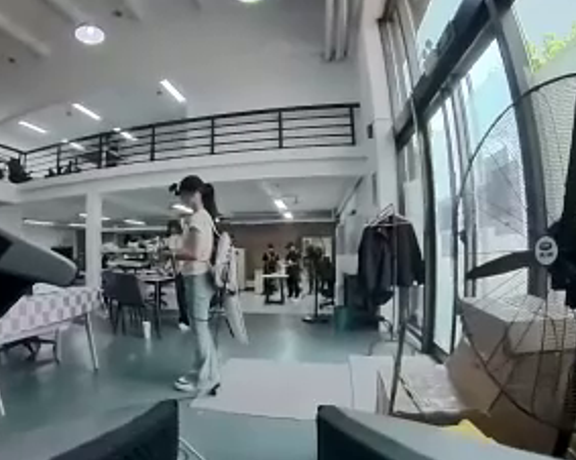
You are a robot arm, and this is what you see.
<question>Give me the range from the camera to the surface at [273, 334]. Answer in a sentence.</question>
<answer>Measured from the camera, the surface at [273, 334] is 131.3 in away.</answer>
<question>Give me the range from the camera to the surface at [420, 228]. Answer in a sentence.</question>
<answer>Measured from the camera, the surface at [420, 228] is 119.4 in away.</answer>
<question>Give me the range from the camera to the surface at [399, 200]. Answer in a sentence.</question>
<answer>Measured from the camera, the surface at [399, 200] is 139.5 in away.</answer>
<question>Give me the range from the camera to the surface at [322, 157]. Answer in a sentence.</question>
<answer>Measured from the camera, the surface at [322, 157] is 172.9 in away.</answer>
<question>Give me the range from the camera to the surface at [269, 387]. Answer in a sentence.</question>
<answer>Measured from the camera, the surface at [269, 387] is 80.2 in away.</answer>
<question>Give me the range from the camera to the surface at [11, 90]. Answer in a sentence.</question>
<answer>Measured from the camera, the surface at [11, 90] is 154.0 in away.</answer>
